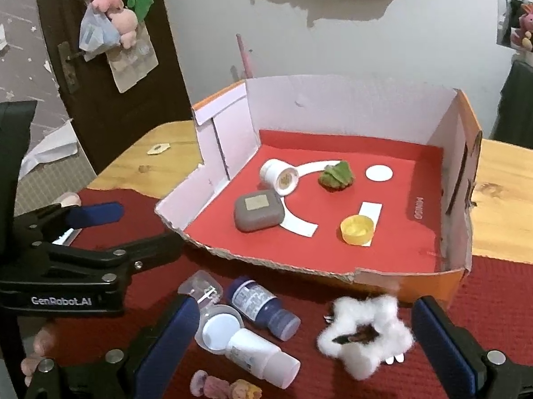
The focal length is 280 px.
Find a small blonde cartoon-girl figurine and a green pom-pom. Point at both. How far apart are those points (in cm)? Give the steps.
Small blonde cartoon-girl figurine: at (244, 396), depth ≈ 14.9 cm
Green pom-pom: at (336, 177), depth ≈ 29.4 cm
Gap across the image ≈ 17.7 cm
Depth gap = 29.4 - 14.9 = 14.5 cm
Straight-line distance = √(gap across the image² + depth gap²) = √(17.7² + 14.5²) = 22.9 cm
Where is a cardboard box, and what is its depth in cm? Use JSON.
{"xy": [421, 130], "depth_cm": 29.7}
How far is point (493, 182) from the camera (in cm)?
30.0
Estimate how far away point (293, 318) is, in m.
0.186
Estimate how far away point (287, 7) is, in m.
1.030
